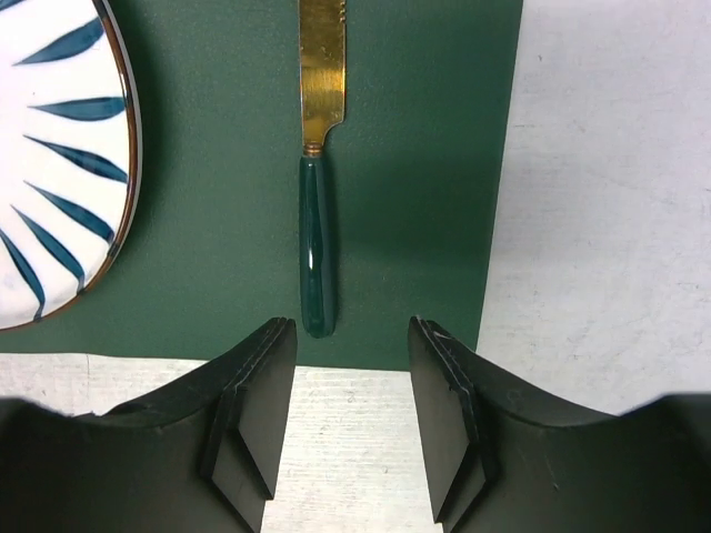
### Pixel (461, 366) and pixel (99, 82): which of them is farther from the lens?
pixel (99, 82)

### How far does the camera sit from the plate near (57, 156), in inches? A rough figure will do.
7

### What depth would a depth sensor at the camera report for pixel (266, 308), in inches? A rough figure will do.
8

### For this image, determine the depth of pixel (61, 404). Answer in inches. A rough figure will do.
9

